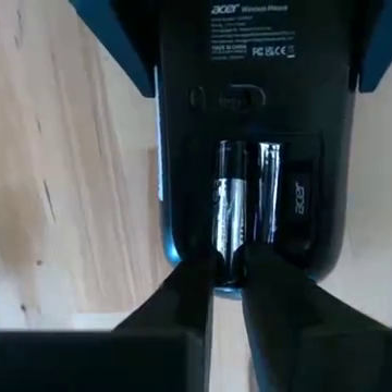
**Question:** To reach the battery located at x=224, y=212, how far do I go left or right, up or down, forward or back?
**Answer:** You'd move 3 millimetres to the left, 18 millimetres up and 7 millimetres back.

